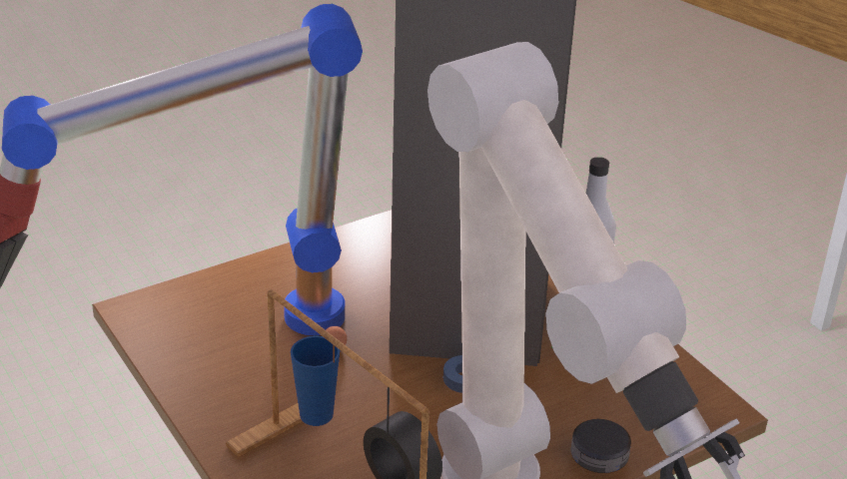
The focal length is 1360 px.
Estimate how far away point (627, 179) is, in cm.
417.1
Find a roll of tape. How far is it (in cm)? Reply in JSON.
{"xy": [407, 445], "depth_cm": 176.7}
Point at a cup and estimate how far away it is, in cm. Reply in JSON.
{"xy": [315, 378], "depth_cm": 181.6}
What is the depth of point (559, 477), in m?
1.954
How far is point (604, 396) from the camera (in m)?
2.100
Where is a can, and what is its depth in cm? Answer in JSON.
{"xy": [600, 445], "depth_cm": 196.0}
